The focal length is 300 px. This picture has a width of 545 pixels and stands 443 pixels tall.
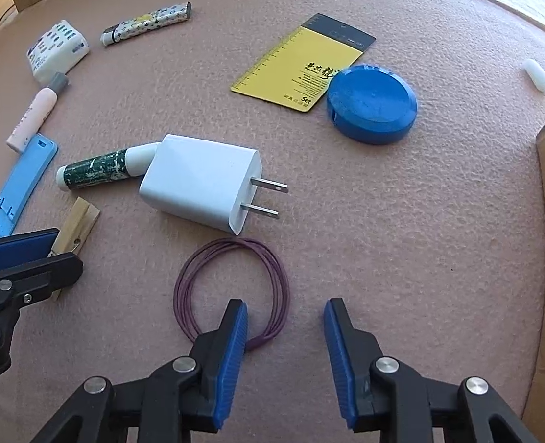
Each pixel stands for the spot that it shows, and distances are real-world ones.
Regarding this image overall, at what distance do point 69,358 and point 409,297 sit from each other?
0.175m

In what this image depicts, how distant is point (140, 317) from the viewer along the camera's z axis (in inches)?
5.06

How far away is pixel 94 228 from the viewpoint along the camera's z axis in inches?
5.73

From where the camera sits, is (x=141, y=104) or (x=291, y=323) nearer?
(x=291, y=323)

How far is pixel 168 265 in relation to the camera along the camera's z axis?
0.444ft

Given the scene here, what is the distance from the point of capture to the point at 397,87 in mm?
142

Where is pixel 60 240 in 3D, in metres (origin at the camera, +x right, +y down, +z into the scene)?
(-0.115, 0.009, 0.135)

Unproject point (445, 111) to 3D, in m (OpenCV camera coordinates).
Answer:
(0.102, -0.066, 0.150)

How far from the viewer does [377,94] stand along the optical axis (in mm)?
141

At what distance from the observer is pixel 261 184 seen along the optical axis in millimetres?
131

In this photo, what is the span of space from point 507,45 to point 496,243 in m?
0.196

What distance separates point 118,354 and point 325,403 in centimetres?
9.9

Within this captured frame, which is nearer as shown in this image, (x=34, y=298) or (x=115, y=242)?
(x=34, y=298)

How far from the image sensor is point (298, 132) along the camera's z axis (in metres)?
0.152

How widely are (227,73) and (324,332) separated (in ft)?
0.509

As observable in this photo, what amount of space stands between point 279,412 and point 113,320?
8.9cm

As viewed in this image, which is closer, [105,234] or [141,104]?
[105,234]

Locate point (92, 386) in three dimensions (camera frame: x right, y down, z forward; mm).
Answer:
(-49, 44, 62)

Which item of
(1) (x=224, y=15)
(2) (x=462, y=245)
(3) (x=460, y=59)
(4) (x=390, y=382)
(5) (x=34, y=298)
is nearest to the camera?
(4) (x=390, y=382)

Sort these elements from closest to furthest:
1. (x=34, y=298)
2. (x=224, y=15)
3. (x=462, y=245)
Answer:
(x=34, y=298)
(x=462, y=245)
(x=224, y=15)

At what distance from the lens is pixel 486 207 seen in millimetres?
130

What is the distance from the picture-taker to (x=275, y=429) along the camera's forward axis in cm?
10.8

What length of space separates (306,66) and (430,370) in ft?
0.580
